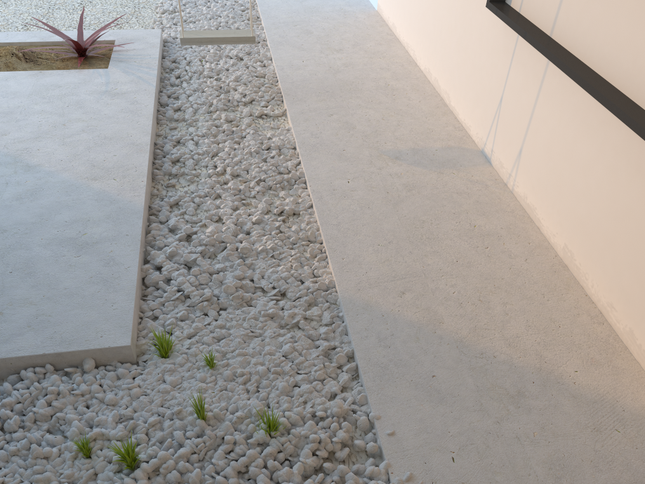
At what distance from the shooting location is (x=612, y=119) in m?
2.24

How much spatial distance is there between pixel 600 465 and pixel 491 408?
38 centimetres

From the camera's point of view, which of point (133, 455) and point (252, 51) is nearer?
point (133, 455)

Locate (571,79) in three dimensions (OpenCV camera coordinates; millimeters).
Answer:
(1076, -701, 2502)

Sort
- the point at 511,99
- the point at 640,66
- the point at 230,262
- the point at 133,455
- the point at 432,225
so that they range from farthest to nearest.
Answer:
the point at 511,99
the point at 432,225
the point at 230,262
the point at 640,66
the point at 133,455

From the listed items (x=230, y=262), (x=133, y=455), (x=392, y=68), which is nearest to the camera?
(x=133, y=455)

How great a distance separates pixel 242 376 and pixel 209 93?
2.47m

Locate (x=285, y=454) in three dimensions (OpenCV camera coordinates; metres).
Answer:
(-0.12, 0.69, 1.78)

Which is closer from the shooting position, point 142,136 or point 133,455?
point 133,455

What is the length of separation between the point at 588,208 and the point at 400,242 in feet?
2.69

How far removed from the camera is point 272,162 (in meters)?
3.25

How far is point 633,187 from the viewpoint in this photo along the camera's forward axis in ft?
7.01

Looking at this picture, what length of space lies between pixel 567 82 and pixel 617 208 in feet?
2.10

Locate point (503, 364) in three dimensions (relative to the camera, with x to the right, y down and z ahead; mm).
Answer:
(692, 466, 2105)

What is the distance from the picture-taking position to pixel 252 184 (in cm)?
306

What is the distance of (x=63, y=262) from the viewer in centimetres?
239

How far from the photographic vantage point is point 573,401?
6.49ft

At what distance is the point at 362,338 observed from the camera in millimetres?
2180

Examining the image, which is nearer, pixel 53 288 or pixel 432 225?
pixel 53 288

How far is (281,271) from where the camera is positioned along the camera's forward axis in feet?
8.18

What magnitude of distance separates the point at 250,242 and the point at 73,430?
3.83 ft

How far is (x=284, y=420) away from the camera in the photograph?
185 centimetres

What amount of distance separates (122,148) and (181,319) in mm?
1320
